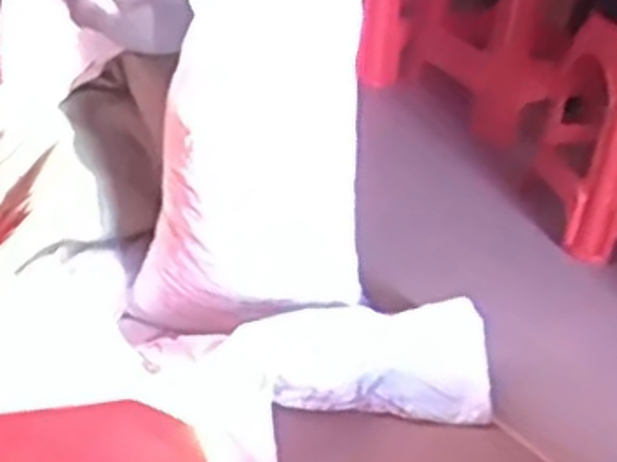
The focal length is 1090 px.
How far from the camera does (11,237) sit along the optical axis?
1820mm

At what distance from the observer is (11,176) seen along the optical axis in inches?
72.38

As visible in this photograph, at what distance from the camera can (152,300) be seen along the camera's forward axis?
1.867 metres

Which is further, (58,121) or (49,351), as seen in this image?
(58,121)

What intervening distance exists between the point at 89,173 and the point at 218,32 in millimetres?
503

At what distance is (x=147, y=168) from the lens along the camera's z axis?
2007 mm

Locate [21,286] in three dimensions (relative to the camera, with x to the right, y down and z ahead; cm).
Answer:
(-47.6, 9.3, 178.1)

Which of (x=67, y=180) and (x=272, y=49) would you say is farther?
(x=67, y=180)

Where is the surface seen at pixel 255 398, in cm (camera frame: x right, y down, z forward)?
(-7.9, 24.8, 162.7)

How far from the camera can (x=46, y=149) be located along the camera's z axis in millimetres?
1885

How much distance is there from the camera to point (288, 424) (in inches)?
65.41

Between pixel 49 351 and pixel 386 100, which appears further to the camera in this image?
pixel 386 100

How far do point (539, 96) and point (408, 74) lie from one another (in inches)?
15.70

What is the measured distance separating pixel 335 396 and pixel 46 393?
455 millimetres

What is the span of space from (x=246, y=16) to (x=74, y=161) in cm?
52.1

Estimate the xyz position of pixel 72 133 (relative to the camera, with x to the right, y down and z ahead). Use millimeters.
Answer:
(-427, -177, 1950)

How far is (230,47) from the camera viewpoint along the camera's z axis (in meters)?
1.577

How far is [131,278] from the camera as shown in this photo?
74.27 inches

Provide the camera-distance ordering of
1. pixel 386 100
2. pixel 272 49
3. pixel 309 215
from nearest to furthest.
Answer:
pixel 272 49 < pixel 309 215 < pixel 386 100

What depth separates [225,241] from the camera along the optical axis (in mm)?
1744

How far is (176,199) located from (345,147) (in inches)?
11.60

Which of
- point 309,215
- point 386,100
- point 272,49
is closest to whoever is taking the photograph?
point 272,49

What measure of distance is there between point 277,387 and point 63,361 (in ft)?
1.146
